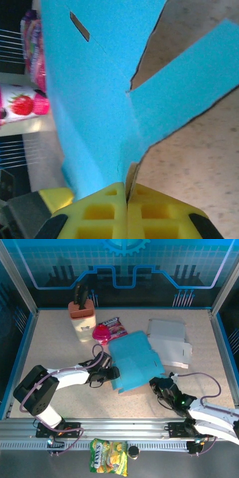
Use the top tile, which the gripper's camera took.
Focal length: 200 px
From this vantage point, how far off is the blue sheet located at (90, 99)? 20.9 cm.
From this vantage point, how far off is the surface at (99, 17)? 17.5 cm.
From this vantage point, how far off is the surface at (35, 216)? 21.0 cm.
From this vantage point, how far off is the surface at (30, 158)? 67.2 cm.
